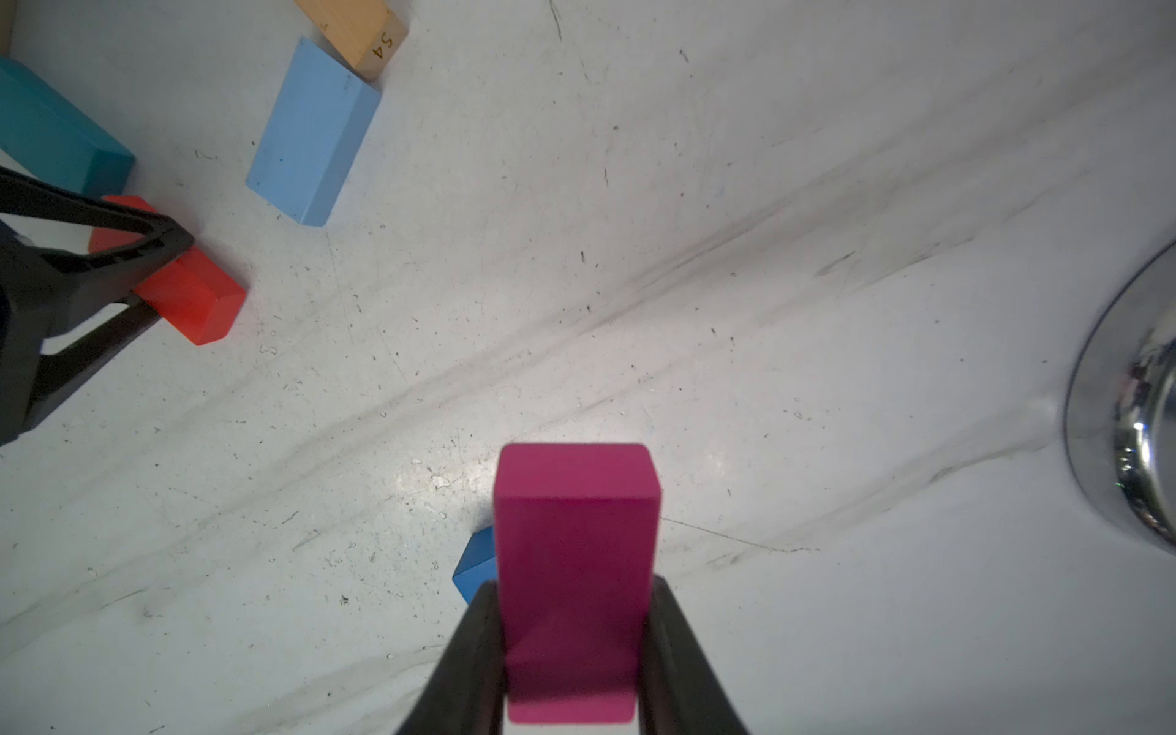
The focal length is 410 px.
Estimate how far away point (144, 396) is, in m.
0.215
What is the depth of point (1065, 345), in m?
0.206
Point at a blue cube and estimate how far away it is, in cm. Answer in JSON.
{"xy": [479, 565], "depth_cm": 19.5}
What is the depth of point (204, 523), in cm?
22.6
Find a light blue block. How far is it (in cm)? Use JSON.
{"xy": [324, 108], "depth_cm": 17.8}
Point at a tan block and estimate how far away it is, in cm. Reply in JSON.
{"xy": [365, 32], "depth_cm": 17.3}
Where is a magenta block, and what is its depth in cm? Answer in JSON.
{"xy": [577, 496], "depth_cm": 6.6}
